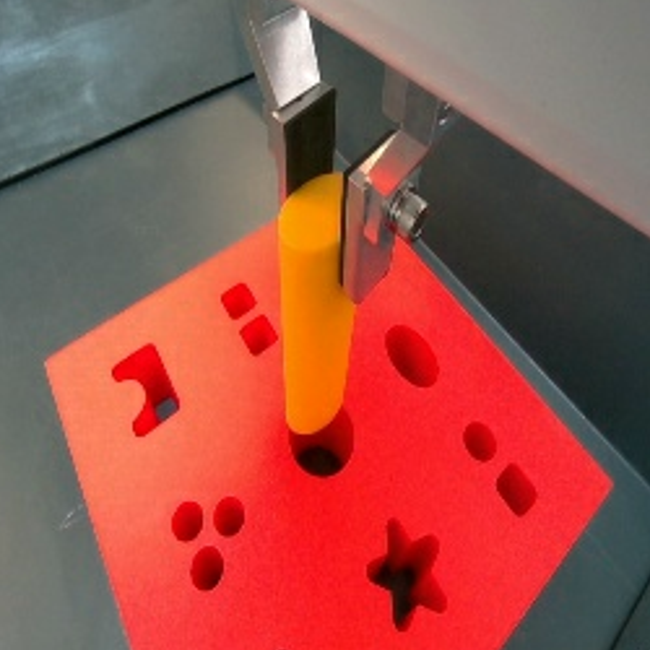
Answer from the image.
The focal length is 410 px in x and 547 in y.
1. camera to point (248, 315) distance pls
Somewhere near 25.4 cm.
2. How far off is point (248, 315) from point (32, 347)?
I'd say 17.2 cm.
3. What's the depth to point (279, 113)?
It's 12.5 cm away.
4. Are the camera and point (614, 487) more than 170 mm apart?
Yes.
